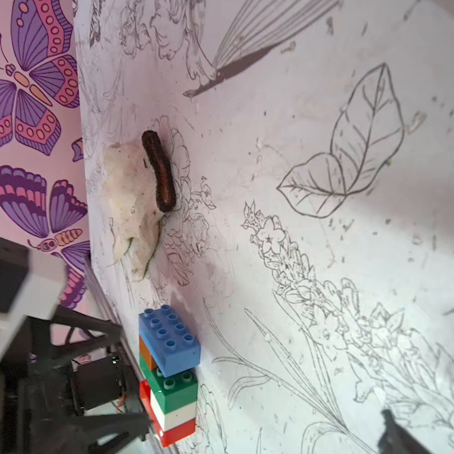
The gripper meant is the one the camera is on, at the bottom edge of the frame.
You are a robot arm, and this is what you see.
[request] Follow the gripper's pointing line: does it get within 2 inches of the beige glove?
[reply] no
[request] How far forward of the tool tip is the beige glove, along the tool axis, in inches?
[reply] ~9.9 inches
